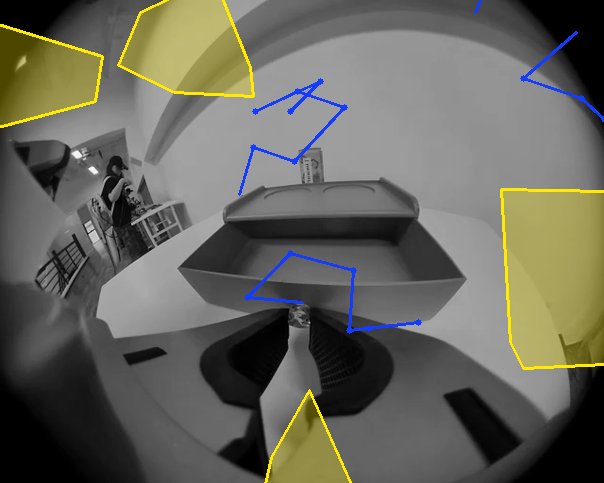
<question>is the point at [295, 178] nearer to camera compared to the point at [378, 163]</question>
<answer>No.</answer>
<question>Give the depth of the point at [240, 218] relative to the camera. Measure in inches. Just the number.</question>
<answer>7.1</answer>
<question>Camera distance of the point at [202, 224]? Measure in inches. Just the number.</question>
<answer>15.6</answer>
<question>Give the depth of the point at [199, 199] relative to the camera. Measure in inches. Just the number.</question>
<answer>42.9</answer>
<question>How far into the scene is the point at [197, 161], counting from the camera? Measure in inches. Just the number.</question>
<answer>33.2</answer>
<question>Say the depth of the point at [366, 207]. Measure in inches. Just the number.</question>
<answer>6.2</answer>
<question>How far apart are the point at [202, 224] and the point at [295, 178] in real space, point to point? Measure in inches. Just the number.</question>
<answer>15.6</answer>
